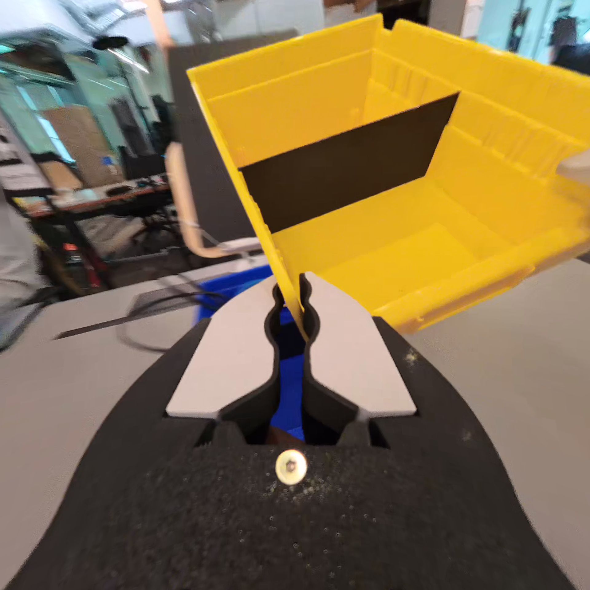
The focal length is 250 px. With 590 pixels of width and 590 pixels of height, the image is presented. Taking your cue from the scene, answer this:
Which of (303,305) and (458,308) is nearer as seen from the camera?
(303,305)

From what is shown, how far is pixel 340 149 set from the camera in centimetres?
20.0

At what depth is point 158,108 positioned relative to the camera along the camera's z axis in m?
4.331

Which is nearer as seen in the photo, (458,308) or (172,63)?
(458,308)

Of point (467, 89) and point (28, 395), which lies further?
point (28, 395)

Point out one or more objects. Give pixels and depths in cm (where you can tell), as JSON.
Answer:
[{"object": "black divider", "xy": [344, 172], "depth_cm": 21.8}, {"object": "empty yellow bin", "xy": [399, 249], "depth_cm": 22.2}, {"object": "blue bin", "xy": [230, 287], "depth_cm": 46.3}, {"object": "grey table", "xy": [64, 383], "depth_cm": 44.4}, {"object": "black cable", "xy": [153, 303]}]

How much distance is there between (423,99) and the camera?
9.26 inches

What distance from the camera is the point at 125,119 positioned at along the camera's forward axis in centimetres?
148.0

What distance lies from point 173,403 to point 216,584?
0.038 metres

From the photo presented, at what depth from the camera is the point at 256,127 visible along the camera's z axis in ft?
0.900

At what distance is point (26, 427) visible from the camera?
38.1 centimetres

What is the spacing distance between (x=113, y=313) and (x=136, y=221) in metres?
3.953

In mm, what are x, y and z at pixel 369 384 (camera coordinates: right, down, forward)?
(21, 25, 69)

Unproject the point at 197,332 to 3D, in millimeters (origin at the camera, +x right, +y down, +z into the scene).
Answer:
(-34, 13, 87)

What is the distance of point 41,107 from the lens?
15.419 ft

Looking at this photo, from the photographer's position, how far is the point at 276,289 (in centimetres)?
11.3

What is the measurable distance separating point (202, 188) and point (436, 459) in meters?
0.534

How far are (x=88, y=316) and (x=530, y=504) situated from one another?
830 millimetres
